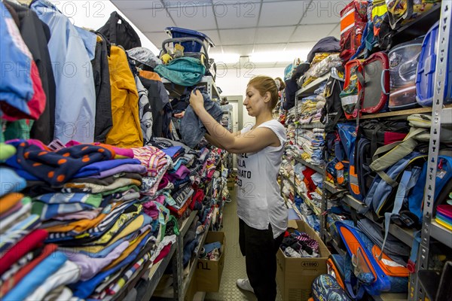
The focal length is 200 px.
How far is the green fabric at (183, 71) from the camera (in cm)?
149.6
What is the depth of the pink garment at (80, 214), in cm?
46.2
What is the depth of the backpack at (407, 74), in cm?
106.2
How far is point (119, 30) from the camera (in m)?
1.392
